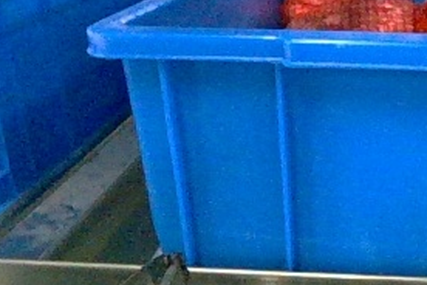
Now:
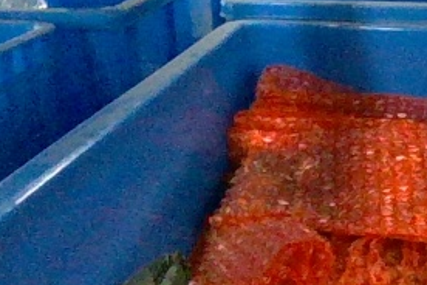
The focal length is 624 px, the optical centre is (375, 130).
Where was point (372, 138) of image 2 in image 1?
[372, 5]
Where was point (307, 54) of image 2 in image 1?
out of view
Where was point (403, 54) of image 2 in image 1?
out of view
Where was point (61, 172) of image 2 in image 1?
out of view
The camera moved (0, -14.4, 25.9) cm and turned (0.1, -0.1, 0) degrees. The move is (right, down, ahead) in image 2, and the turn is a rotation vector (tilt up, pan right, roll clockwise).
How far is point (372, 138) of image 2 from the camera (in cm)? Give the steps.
In image 1: (372, 5)
Lens distortion: small
With the camera's turn undone = (372, 5) rotated by (-0.1, 0.1, 0) degrees = (373, 6)
Disparity in y = 6 − 138 = -132 px
Pixels from centre = 6 − 130 = -124 px
Depth = (focal length × move down − pixels from centre × move ahead) ÷ disparity = (624 × (-14.4) − (-124) × 25.9) ÷ (-132) = (-8985.6 − (-3211.6)) ÷ (-132) = -5774 ÷ (-132) = 43.7 cm
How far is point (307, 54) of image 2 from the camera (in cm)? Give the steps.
In image 1: out of view, so can't triangulate
Depth ≈ 51.4 cm
